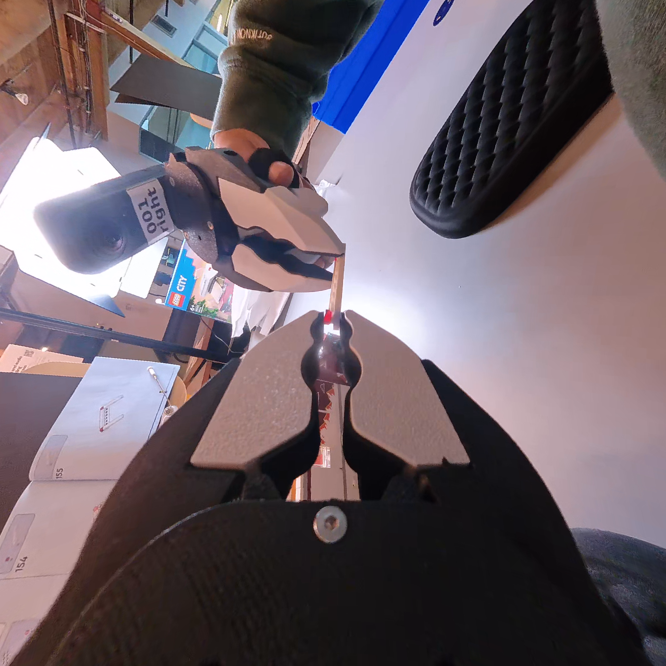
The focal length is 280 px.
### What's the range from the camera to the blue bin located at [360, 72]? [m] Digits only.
0.524

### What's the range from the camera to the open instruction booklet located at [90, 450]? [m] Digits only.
0.372

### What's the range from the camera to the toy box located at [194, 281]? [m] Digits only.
0.690

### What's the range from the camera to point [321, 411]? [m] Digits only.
0.264

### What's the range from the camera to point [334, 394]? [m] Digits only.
0.283

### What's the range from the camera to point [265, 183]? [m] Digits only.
0.165

